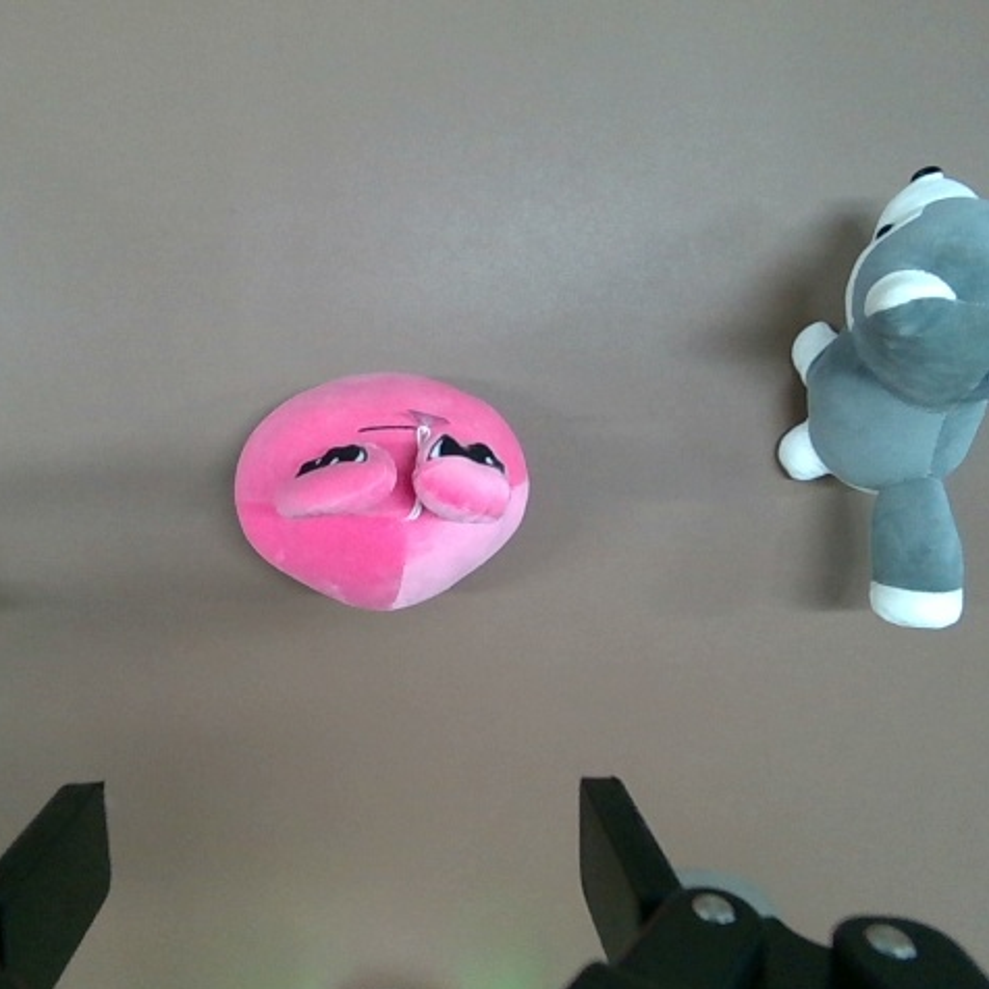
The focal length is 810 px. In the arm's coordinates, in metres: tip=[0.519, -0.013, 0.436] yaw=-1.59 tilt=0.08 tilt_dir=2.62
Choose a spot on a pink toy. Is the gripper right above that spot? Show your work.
Pink toy: pixel (381, 483)
Where the gripper would land: (392, 514)
Gap right in the image ≈ -0.004 m
Gap up in the image ≈ 0.023 m
Image right, in the arm's axes = (cos(yaw), sin(yaw)) = (cos(-1.59), sin(-1.59)) = (-0.019, -1.000)
Image up, in the arm's axes = (-sin(yaw), cos(yaw)) = (1.000, -0.019)
Move = gap right × image right + gap up × image up = -0.004 × (-0.019, -1.000) + 0.023 × (1.000, -0.019) = (0.023, 0.004) m
Target = tip + move = (0.519, -0.013) + (0.023, 0.004) = (0.542, -0.009) m
Length of the move = √(0.023² + 0.004²) = 0.023 m
Lined up (within 0.02 m)? 0.023 ≥ 0.02, so no
